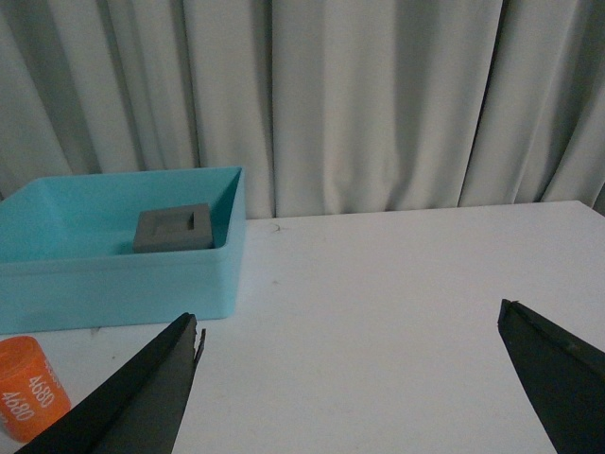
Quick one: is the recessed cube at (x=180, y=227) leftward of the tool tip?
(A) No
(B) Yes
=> (B) Yes
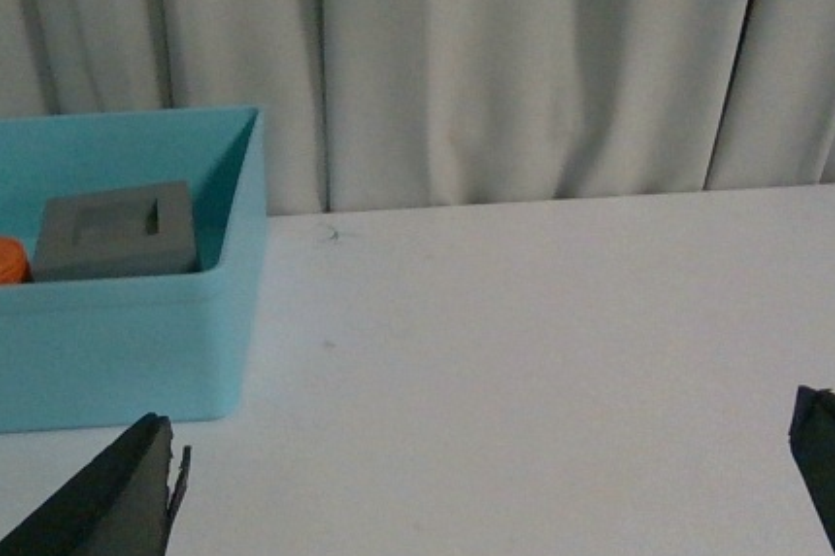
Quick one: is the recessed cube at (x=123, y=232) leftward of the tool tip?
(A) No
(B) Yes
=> (B) Yes
